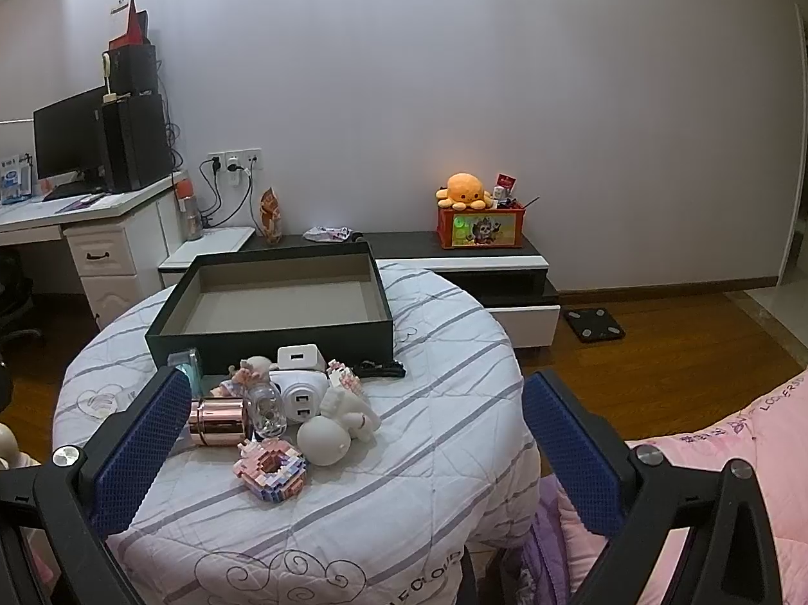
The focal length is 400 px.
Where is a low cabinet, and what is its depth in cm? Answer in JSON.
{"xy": [490, 264], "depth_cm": 136.9}
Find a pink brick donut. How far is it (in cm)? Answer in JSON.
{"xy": [273, 469], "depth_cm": 29.0}
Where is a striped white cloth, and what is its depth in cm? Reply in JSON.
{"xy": [426, 456], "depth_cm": 30.7}
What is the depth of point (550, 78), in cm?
141.9
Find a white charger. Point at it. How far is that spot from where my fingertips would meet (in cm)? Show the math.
Where the fingertips would meet: pixel (357, 370), depth: about 12.9 cm
White charger: pixel (299, 357), depth: about 37.7 cm
Ahead = object depth - fingertip depth = 37.7 - 12.9 = 24.8 cm
Right of the fingertips: about -5.5 cm
Down from the fingertips: about 5.8 cm
Straight-line distance = sqrt(ahead^2 + right^2 + down^2) = sqrt(24.8^2 + (-5.5)^2 + 5.8^2) = 26.1 cm
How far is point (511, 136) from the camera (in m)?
1.538
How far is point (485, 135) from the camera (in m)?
1.546
